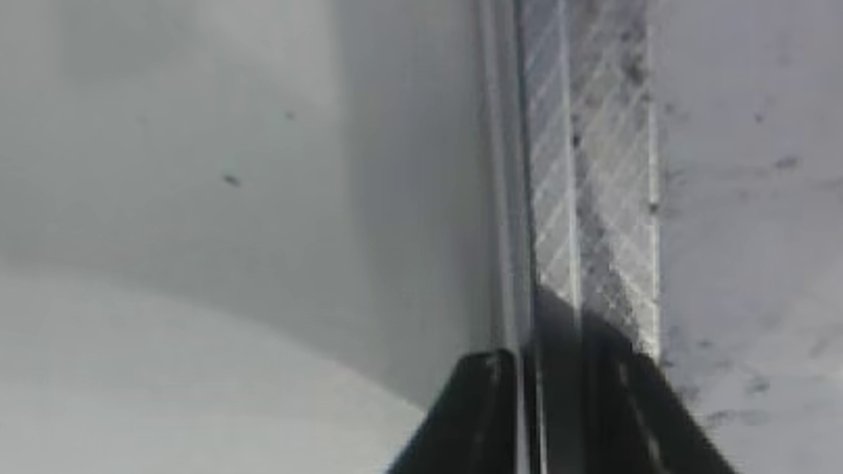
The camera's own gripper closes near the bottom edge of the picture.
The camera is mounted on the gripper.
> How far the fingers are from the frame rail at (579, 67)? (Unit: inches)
1.8
